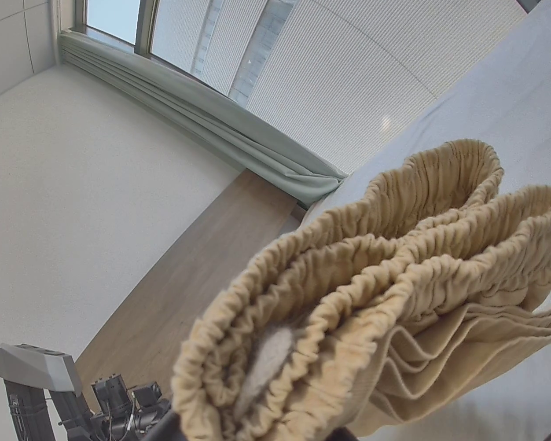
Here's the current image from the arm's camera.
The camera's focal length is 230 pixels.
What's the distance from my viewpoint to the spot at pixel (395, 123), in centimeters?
102.9 cm
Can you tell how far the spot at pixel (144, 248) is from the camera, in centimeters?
94.4 cm
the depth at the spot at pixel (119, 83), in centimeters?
125.5 cm
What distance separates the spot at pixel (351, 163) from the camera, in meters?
1.233 m
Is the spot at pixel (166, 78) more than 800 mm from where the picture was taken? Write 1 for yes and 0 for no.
1
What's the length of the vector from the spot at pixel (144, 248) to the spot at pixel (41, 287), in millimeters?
510 mm
